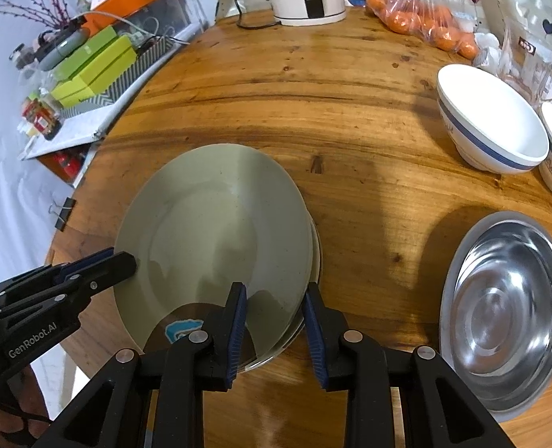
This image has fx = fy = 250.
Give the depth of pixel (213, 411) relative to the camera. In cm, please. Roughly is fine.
about 13cm
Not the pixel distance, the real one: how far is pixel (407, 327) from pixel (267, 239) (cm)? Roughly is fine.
about 11cm
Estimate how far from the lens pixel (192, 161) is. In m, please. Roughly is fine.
about 0.17m
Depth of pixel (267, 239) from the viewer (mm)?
about 137mm
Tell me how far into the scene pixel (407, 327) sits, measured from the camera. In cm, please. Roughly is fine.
about 13cm
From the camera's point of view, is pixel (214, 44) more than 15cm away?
yes
